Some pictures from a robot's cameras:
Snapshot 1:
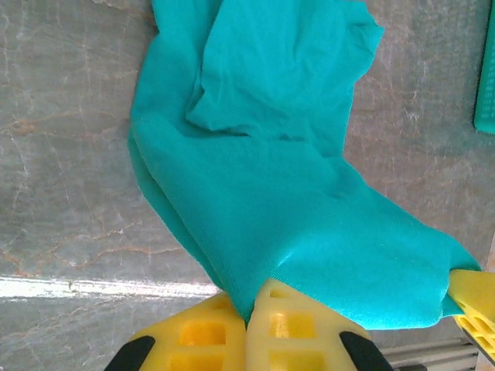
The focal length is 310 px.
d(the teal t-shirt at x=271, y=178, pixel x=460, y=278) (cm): 14.5
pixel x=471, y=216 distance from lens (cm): 53.7
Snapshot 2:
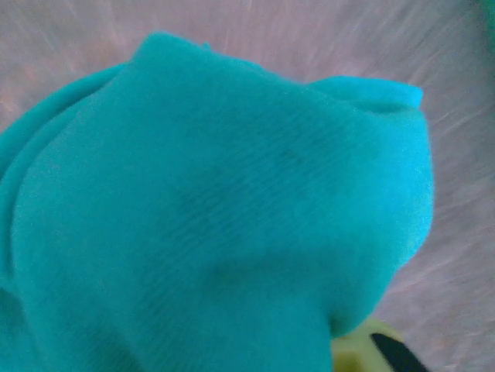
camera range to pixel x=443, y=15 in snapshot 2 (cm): 27.2
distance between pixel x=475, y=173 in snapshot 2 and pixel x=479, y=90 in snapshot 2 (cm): 7.9
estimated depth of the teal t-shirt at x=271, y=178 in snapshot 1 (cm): 24.8
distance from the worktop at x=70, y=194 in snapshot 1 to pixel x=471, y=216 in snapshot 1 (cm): 62.1
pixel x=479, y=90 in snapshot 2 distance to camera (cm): 28.7
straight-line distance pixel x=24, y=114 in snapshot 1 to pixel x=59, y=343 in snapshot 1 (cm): 16.8
